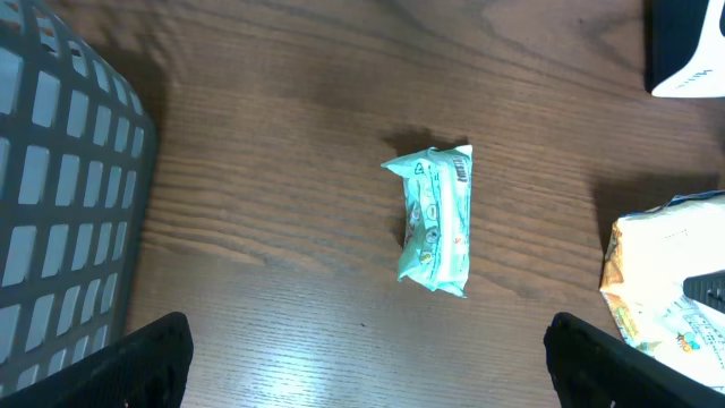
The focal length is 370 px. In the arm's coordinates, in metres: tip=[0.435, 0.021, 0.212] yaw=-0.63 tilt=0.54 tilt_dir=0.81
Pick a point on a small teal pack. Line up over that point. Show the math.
Small teal pack: at (434, 170)
Going straight down, the gripper lands at: (343, 265)
Error right in the picture ≈ 0.067 m
Error up in the picture ≈ 0.076 m
Picture right, in the arm's axes = (cos(yaw), sin(yaw)) = (cos(-0.63), sin(-0.63)) = (0.808, -0.589)
Picture up, in the arm's axes = (-sin(yaw), cos(yaw)) = (0.589, 0.808)
Move = error right · picture right + error up · picture up = 0.067 · (0.808, -0.589) + 0.076 · (0.589, 0.808) = (0.099, 0.022) m
New position = tip + move = (0.435, 0.021) + (0.099, 0.022) = (0.534, 0.043) m
Length of the move = √(0.099² + 0.022²) = 0.101 m
Already lined up (within 0.02 m)? 0.101 ≥ 0.02, so no
